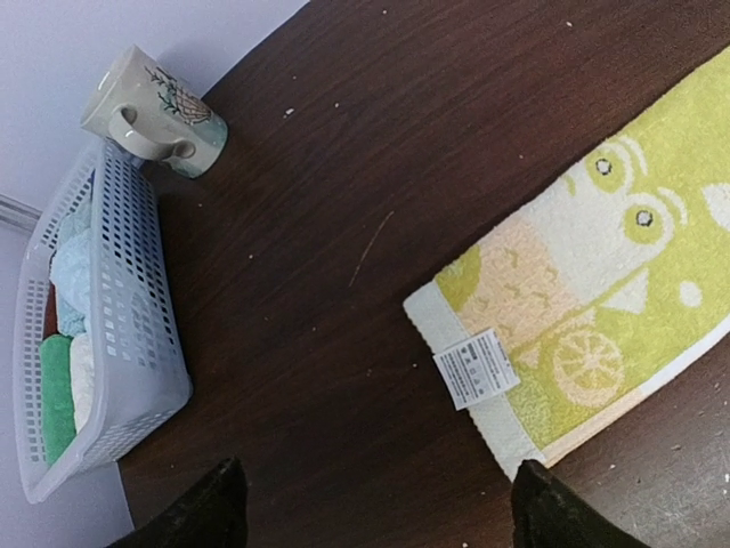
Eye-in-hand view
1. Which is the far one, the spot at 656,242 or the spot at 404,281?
The spot at 404,281
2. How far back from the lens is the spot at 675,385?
Around 14.4 cm
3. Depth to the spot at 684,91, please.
Around 15.6 cm
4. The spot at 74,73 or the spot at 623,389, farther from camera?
The spot at 74,73
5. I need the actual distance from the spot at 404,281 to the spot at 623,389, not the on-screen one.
Around 13.6 cm
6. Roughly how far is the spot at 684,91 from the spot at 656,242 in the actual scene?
Around 10.1 cm
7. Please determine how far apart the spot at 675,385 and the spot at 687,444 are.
Around 3.1 cm
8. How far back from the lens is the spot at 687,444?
Around 13.3 cm
